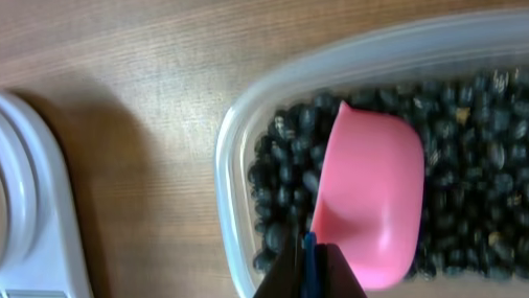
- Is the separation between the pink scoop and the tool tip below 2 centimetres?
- no
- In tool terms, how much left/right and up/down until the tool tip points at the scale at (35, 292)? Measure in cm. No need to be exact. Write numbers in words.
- left by twenty-one centimetres and down by fourteen centimetres
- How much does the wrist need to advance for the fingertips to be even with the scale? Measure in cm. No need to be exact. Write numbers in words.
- eleven centimetres
